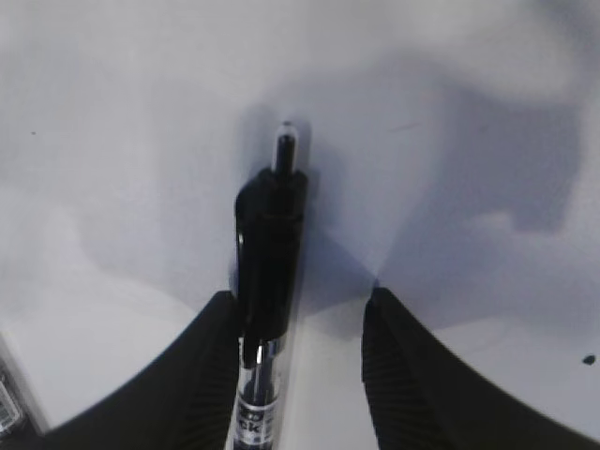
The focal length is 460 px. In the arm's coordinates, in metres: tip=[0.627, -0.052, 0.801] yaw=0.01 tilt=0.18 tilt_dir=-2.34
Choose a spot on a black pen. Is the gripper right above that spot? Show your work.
Black pen: pixel (270, 244)
Where the gripper would land: (297, 303)
Offset right in the image: about -0.006 m
Offset up in the image: about 0.023 m
Image right, in the arm's axes = (cos(yaw), sin(yaw)) = (cos(0.01), sin(0.01)) = (1.000, 0.010)
Image up, in the arm's axes = (-sin(yaw), cos(yaw)) = (-0.010, 1.000)
Move = offset right * image right + offset up * image up = -0.006 * (1.000, 0.010) + 0.023 * (-0.010, 1.000) = (-0.006, 0.023) m
Target = tip + move = (0.627, -0.052) + (-0.006, 0.023) = (0.621, -0.029) m
Distance to move = sqrt((-0.006)^2 + 0.023^2) = 0.024 m
Lined up (within 0.02 m)? 0.024 >= 0.02, so no
